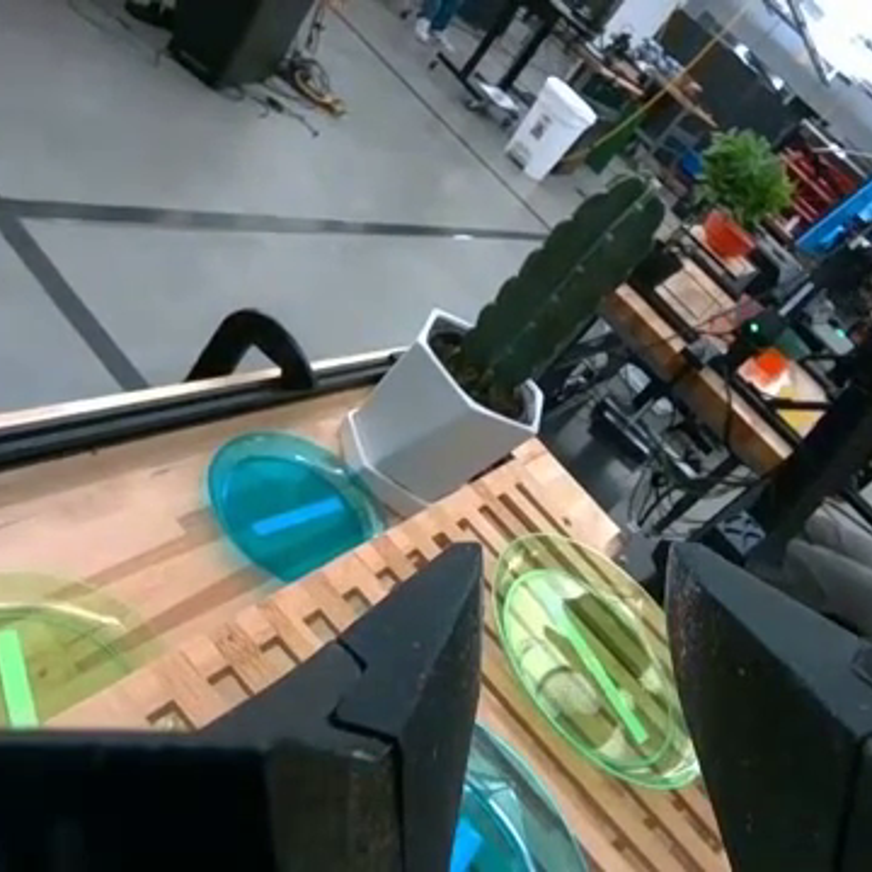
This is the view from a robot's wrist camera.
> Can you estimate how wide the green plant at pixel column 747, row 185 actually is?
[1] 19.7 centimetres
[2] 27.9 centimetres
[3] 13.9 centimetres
[1]
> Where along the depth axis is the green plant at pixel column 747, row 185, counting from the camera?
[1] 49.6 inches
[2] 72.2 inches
[2]
